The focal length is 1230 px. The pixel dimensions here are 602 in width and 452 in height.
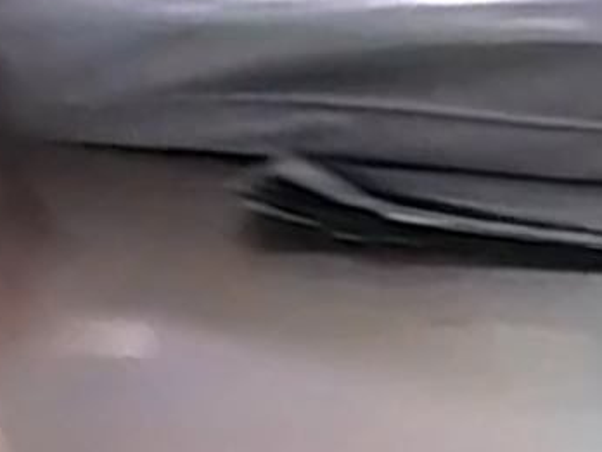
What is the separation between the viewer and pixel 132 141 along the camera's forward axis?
0.84 m

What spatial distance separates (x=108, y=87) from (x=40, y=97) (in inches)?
2.01

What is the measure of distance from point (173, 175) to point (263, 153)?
0.06 m

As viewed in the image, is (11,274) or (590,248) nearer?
(590,248)

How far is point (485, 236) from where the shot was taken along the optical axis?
32.04 inches

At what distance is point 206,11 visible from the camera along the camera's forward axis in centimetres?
83.9

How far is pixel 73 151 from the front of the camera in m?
0.83

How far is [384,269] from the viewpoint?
808 millimetres

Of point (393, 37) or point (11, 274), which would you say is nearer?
point (393, 37)

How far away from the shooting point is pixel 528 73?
2.831 ft

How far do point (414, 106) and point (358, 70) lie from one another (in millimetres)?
46

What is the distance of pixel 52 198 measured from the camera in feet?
2.85

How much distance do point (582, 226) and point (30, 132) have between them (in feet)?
1.20

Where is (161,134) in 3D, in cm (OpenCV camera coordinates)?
(-9.2, -6.1, 83.8)

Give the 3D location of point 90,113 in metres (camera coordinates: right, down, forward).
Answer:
(-0.134, -0.072, 0.816)

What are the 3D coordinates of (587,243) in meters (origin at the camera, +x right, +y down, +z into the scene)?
(0.190, 0.011, 0.804)

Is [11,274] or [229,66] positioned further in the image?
[11,274]

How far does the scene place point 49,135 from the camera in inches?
32.17

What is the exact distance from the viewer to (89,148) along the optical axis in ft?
2.73

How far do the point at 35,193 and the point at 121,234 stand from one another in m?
0.07

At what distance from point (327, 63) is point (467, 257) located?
0.17 metres
